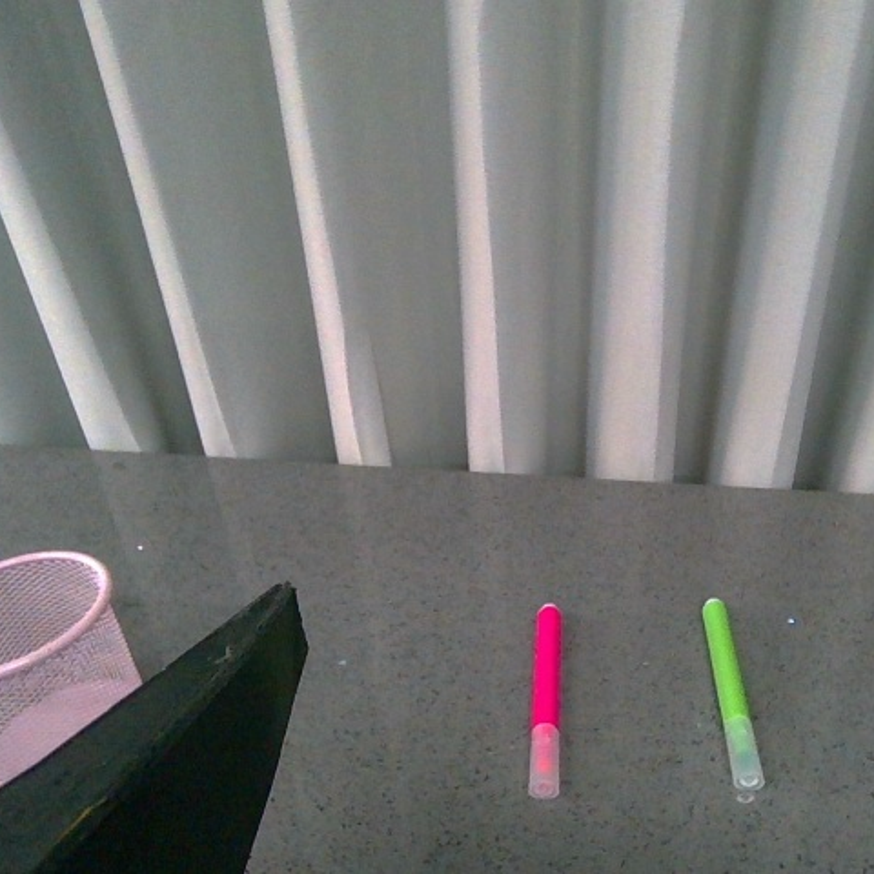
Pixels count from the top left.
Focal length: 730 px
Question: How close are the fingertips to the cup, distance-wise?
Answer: 0.319 meters

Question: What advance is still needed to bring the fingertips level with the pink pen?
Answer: 0.196 meters

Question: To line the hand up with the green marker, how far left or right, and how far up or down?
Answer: 0.106 meters right / 0.265 meters down

